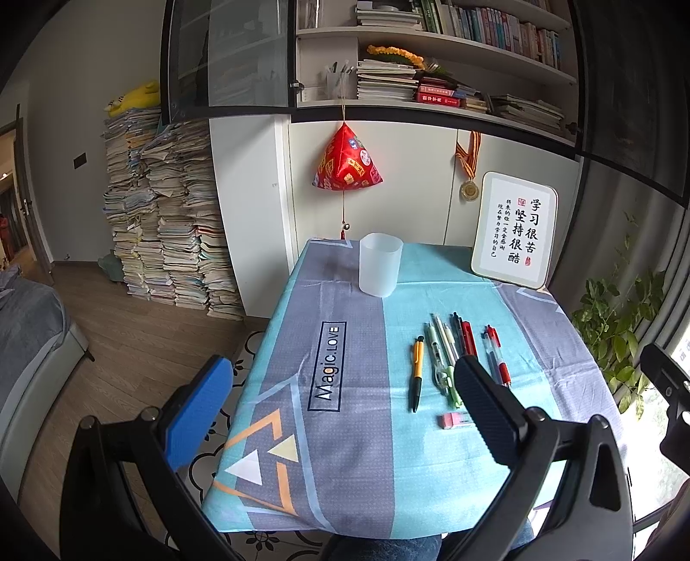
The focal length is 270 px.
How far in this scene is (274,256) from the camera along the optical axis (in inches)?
35.61

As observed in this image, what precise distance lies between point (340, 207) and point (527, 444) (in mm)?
848

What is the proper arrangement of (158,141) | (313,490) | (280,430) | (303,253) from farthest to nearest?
(158,141)
(303,253)
(280,430)
(313,490)

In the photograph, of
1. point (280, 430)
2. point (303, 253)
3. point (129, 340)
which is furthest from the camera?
point (129, 340)

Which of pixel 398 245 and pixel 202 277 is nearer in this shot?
pixel 398 245

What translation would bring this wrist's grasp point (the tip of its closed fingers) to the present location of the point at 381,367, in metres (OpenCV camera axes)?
(0.049, 0.083, 0.218)

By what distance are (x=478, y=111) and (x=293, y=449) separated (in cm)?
98.9

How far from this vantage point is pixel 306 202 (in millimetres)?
846

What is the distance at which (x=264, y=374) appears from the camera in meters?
0.333

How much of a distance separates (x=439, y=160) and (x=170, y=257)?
3.993 feet

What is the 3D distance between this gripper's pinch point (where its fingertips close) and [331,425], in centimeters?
19.7

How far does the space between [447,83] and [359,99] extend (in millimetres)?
353

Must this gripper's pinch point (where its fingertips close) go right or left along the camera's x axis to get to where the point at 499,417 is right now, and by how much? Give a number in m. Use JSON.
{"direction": "right", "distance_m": 0.050}

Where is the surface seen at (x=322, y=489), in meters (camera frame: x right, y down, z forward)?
(-0.025, 0.213, 0.209)

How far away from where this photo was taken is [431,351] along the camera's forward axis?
0.372m

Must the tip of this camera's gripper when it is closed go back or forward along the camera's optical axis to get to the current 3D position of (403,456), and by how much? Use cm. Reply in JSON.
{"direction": "forward", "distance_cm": 11.0}

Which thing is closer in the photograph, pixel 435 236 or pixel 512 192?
pixel 512 192

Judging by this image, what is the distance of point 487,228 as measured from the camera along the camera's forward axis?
517mm

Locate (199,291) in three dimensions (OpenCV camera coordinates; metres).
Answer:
(-0.726, 0.046, 1.163)

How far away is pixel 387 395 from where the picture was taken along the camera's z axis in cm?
31.0

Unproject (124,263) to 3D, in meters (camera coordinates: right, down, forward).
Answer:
(-1.312, -0.106, 1.150)

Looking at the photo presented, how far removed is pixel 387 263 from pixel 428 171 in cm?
47.1

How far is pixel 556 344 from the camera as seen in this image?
357 mm

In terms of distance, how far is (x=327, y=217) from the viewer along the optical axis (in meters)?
0.869

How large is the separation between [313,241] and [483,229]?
16.25 inches

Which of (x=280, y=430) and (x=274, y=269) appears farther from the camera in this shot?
(x=274, y=269)

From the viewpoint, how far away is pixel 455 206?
2.609 feet
